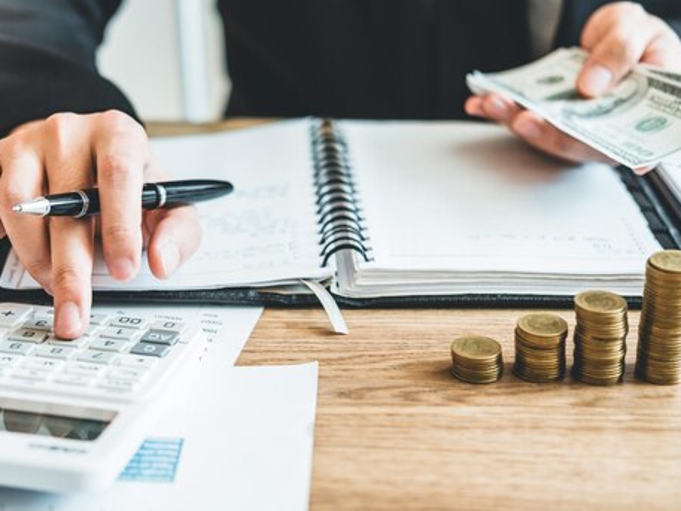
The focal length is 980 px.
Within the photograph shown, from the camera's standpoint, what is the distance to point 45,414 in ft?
1.86

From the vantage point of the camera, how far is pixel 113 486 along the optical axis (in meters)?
0.54

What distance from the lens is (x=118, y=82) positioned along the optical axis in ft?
8.42

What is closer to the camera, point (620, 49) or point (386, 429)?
point (386, 429)

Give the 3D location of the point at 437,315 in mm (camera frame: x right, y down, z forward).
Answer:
(74, 45, 752)

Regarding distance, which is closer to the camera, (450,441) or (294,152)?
(450,441)

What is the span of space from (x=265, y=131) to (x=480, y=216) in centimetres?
34

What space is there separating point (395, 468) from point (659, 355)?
0.20 m

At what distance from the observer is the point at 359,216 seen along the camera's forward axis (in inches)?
33.4

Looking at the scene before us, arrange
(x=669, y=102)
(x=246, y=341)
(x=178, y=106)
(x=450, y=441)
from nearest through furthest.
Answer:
1. (x=450, y=441)
2. (x=246, y=341)
3. (x=669, y=102)
4. (x=178, y=106)

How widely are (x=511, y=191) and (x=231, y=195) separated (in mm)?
264

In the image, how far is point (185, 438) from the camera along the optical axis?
0.59 m

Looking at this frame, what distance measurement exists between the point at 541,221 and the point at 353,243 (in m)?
0.18

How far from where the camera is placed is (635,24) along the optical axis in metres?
1.05

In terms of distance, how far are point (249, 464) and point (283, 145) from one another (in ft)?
1.80

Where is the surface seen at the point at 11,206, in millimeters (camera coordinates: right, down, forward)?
(-248, -37, 728)

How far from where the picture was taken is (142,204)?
753 millimetres

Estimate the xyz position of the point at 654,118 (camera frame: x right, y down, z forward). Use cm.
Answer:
(29, -13, 91)

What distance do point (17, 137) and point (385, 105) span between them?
0.77m

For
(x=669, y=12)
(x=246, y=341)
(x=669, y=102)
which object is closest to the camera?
(x=246, y=341)

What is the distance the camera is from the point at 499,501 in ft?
1.76

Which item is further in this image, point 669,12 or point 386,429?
point 669,12

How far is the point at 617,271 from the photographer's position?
0.76 metres
